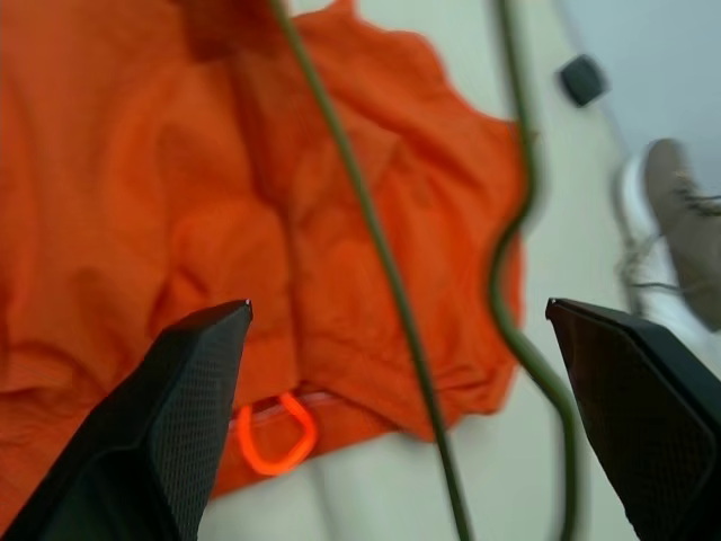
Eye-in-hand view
Prompt: please estimate depth for pixel column 185, row 138
Report lengths in inches. Round it.
Response: 8 in

Prompt: How far from the camera would you say pixel column 159, row 306 is in inches? Round it.
Response: 7 in

Prompt: Pixel column 468, row 116 — depth in inches? Round it.
Response: 15 in

Prompt: How far off is pixel column 167, row 413 from pixel column 159, row 306 in inches? Round it.
Response: 5 in

Prompt: Determine whether pixel column 167, row 413 is positioned at a distance of less than 5 in from the camera.
Response: Yes

Prompt: Kindly provide the distance between pixel column 44, row 273 and pixel column 386, row 117. Report lengths in inches. Round it.
Response: 9 in

Prompt: Say which is more distant from the camera: pixel column 44, row 273 or pixel column 605, row 295.
Response: Pixel column 605, row 295

Prompt: So is pixel column 386, row 117 further from the camera than 5 in, would you say?
Response: Yes

